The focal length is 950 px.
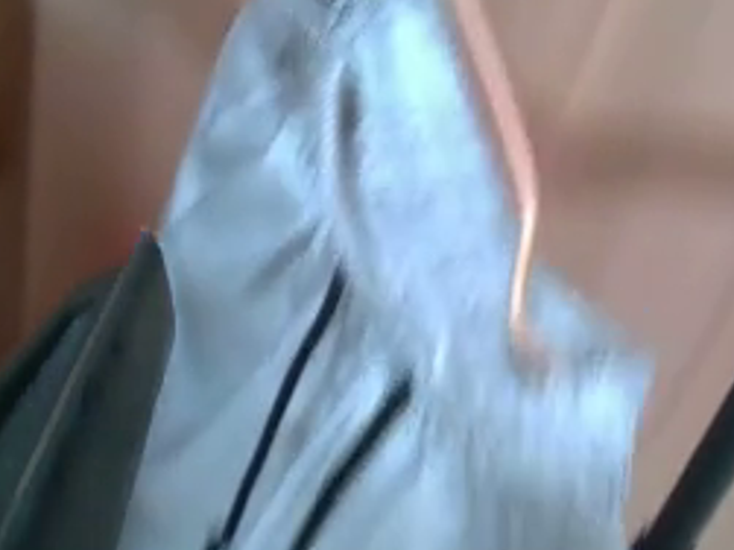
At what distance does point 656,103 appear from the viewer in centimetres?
52.2

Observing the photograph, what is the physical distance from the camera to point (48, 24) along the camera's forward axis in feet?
1.804

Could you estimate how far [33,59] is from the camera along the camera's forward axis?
22.15 inches

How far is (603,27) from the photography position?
0.506 metres

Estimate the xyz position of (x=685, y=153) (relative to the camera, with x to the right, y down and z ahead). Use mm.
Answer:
(183, -70, 536)

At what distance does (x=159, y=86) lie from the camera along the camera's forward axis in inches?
21.96

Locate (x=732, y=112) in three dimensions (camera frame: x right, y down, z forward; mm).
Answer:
(204, -91, 520)

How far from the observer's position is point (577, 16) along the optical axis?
1.656 feet

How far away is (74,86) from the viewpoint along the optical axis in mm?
567

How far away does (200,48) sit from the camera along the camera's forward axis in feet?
1.779

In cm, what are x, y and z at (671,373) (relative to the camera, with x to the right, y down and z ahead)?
(20.8, 6.7, 63.2)

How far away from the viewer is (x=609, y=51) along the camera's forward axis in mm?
512
